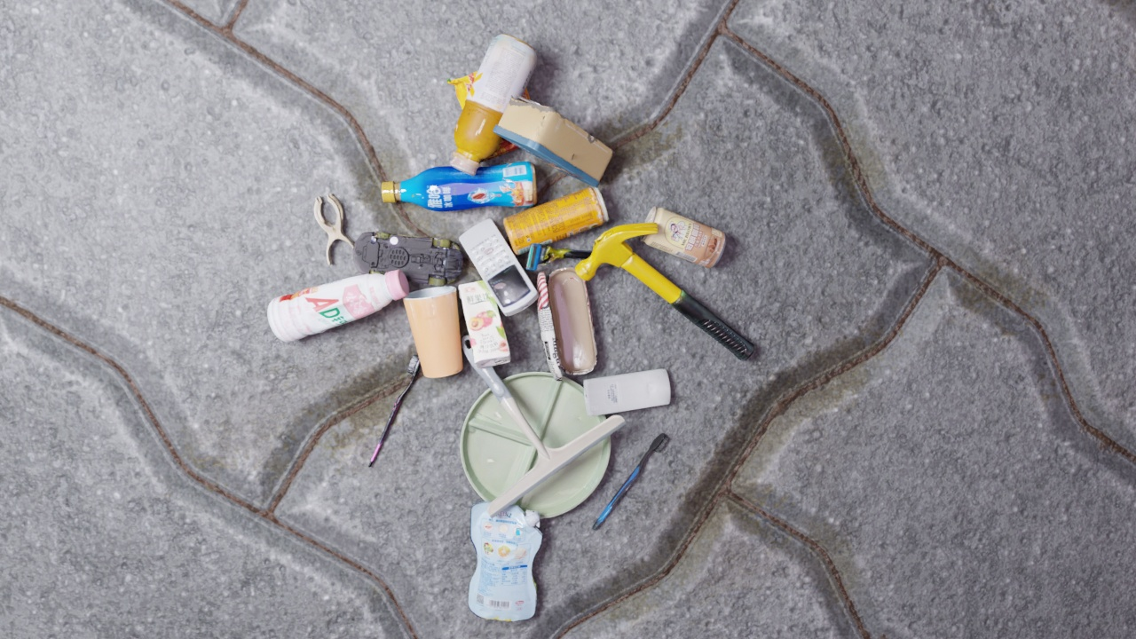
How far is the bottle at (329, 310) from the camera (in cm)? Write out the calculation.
Opposite edges: (268, 324), (408, 282)
Actual span ≈ 20.6 cm
Apparent span = sqrt((408 - 268)^2 + (324 - 282)^2) = 146 px
Focal length ≈ 810 px
Distance from the camera = focal length * actual span / apparent span = 810 * 20.6 / 146 = 114.3 cm
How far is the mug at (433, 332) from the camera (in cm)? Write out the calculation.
Opposite edges: (429, 286), (438, 378)
Actual span ≈ 13.4 cm
Apparent span = sqrt((438 - 429)^2 + (378 - 286)^2) = 92 px
Distance from the camera = focal length * actual span / apparent span = 810 * 13.4 / 92 = 118.0 cm
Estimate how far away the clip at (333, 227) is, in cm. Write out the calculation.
Opposite edges: (315, 199), (333, 262)
Actual span ≈ 9.5 cm
Apparent span = sqrt((333 - 315)^2 + (262 - 199)^2) = 66 px
Distance from the camera = focal length * actual span / apparent span = 810 * 9.5 / 66 = 116.6 cm
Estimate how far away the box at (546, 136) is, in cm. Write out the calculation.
Opposite edges: (503, 111), (607, 165)
Actual span ≈ 15.9 cm
Apparent span = sqrt((607 - 503)^2 + (165 - 111)^2) = 117 px
Distance from the camera = focal length * actual span / apparent span = 810 * 15.9 / 117 = 110.1 cm
